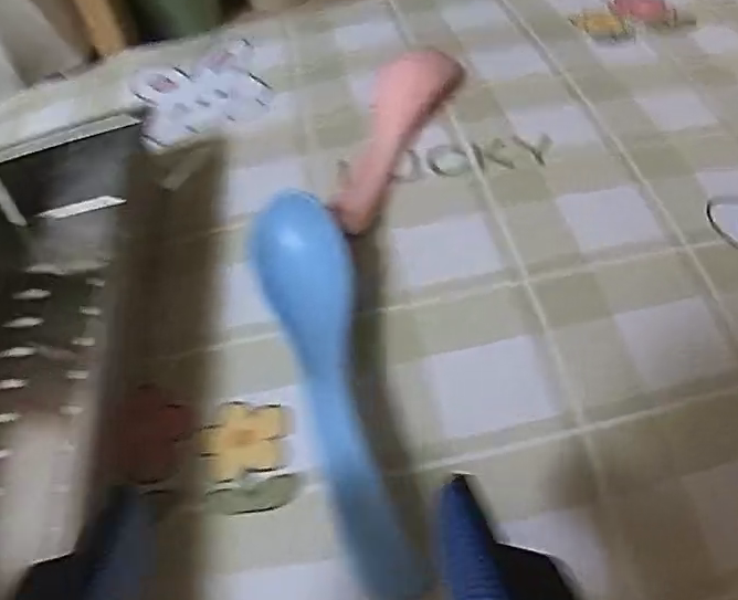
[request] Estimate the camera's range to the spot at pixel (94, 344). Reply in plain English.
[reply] About 19.3 centimetres from the camera.
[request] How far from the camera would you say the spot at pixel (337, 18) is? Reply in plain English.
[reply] The spot at pixel (337, 18) sits about 39.7 centimetres away.
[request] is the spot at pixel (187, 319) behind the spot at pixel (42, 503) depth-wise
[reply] yes
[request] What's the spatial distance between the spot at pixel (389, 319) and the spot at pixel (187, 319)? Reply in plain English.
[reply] Somewhere around 7.6 centimetres.
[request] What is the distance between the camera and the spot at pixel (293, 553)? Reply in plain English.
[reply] 18.4 centimetres.
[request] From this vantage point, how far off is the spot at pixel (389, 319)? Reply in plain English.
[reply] Close to 23.5 centimetres.
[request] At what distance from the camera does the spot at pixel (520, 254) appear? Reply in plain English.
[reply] Looks like 24.6 centimetres.
